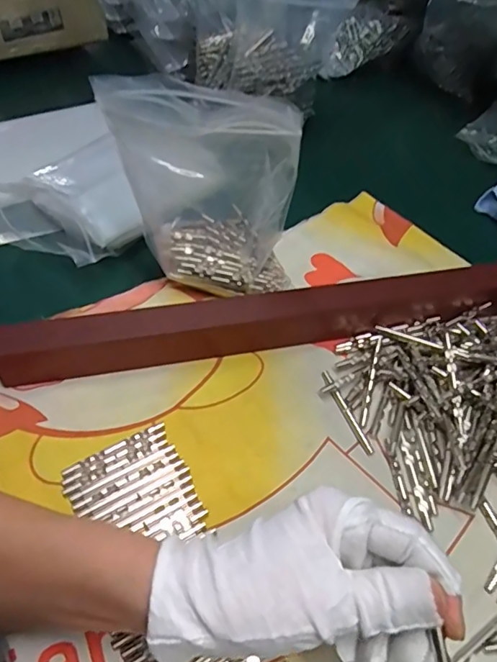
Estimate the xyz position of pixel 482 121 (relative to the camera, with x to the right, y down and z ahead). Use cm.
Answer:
(26.8, -24.0, 56.2)

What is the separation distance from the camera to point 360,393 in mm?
353

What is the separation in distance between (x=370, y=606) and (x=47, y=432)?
227mm

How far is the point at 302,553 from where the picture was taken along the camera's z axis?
0.646ft

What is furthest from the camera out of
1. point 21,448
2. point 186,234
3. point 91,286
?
point 91,286

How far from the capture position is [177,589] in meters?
0.198

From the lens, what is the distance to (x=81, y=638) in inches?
9.99

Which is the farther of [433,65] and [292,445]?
[433,65]

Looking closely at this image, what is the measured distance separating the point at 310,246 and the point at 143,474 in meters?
0.252

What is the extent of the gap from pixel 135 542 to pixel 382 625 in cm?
10.9

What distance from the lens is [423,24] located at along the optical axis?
0.624m

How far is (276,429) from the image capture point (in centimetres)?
33.6

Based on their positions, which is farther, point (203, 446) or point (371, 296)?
point (371, 296)

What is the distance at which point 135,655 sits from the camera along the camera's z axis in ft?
0.815

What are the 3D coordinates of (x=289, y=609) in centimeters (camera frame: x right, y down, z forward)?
(1.6, 10.5, 18.5)

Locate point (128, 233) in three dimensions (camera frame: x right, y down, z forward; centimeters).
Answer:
(-10.2, -8.3, 42.0)

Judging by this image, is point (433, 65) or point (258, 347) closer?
point (258, 347)

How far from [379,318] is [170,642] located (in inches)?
10.58

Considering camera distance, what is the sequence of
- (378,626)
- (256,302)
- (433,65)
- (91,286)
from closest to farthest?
(378,626), (256,302), (91,286), (433,65)

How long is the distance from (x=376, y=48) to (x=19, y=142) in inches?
18.31

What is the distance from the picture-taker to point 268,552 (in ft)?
0.654

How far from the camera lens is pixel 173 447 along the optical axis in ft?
1.048

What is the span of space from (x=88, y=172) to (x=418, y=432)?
0.352 meters
